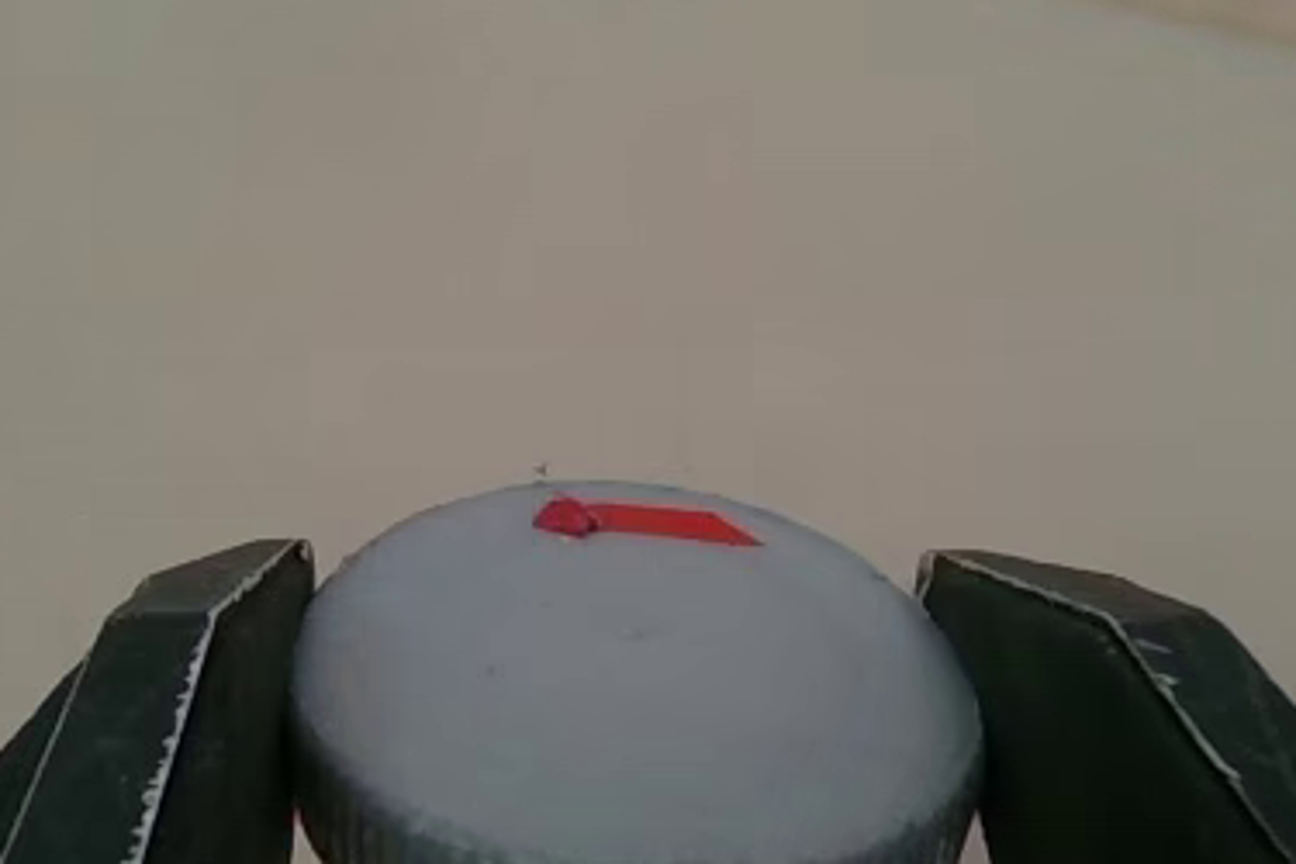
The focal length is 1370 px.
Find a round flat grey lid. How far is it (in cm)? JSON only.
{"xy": [630, 734], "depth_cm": 8.1}
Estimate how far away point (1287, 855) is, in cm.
6.1
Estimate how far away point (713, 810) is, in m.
0.076
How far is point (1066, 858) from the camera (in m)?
0.078
